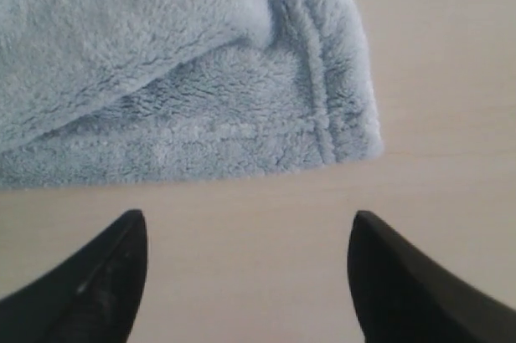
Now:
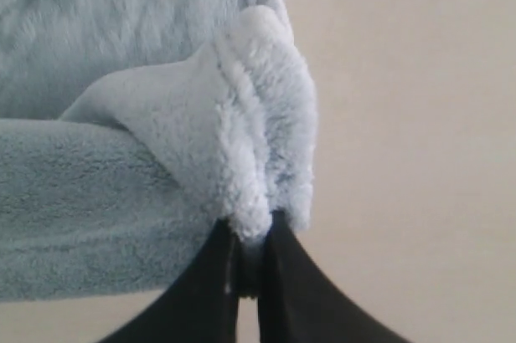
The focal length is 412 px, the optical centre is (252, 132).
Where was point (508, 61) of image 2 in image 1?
out of view
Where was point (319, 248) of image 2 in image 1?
[394, 142]
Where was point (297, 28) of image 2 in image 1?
out of view
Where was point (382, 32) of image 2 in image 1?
out of view
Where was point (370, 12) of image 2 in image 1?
out of view
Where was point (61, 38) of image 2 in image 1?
out of view
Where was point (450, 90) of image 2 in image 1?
out of view
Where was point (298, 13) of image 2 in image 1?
out of view
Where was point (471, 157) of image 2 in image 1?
out of view
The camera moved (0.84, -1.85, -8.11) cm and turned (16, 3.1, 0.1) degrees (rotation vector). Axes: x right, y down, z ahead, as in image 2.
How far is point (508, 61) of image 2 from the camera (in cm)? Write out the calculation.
Same point in image 1: out of view, so can't triangulate
Estimated depth ≈ 25.0 cm
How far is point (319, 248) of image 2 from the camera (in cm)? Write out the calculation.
Same point in image 1: (394, 142)
Lens distortion: small
With the camera's turn undone = (394, 142) rotated by (-16, -3.1, -0.1) degrees = (375, 260)
Parallax in x = 375 − 319 = 56 px
Pixels from centre = 375 − 252 = 123 px
Depth = (focal length × move right − pixels from centre × move ahead) ÷ parallax = (412 × 0.84 − 123 × (-8.11)) ÷ 56 = (346.08 − (-997.53)) ÷ 56 = 1343.61 ÷ 56 = 24.0 cm
